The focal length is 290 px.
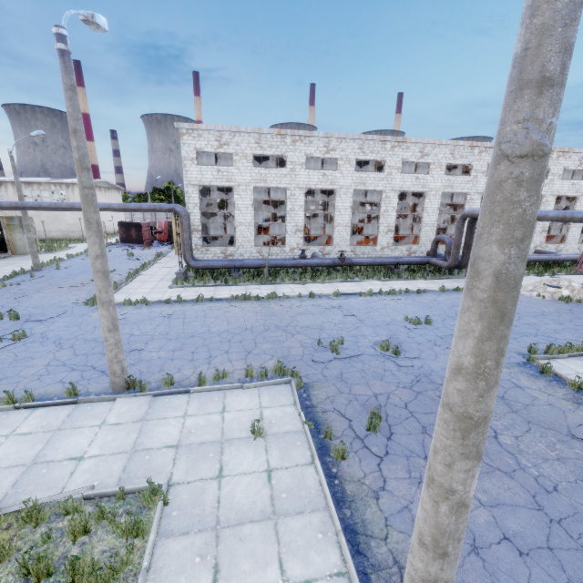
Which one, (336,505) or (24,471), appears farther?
(24,471)

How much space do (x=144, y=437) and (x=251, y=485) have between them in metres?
2.98

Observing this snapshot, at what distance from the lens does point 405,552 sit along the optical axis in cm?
474

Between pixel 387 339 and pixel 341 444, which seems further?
pixel 387 339

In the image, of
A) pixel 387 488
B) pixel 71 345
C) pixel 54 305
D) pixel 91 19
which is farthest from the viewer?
pixel 54 305

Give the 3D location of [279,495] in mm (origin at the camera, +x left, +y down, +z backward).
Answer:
(238, 3945, -5648)

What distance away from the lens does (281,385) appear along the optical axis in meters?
9.09

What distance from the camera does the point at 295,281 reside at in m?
21.2

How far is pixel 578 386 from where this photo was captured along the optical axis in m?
9.07

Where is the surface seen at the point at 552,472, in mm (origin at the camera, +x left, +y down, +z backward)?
(-5589, 3872, -6242)

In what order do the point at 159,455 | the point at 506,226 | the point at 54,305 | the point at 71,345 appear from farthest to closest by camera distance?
the point at 54,305
the point at 71,345
the point at 159,455
the point at 506,226

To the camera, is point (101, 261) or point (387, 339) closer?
point (101, 261)

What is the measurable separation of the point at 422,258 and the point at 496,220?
81.4 ft

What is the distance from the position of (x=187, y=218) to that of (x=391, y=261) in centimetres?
1629

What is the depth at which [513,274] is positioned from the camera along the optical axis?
2.17 m

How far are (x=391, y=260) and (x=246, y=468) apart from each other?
21.3 metres

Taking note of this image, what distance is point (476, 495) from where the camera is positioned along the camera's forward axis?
5715 mm

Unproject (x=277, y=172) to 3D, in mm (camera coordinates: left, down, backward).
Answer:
(1203, -10125, -24828)

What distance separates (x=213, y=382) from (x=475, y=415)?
8025mm

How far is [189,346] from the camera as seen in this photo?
452 inches

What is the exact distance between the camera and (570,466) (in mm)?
6383

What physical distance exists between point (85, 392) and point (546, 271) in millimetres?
33968

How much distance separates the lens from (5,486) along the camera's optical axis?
5723 mm
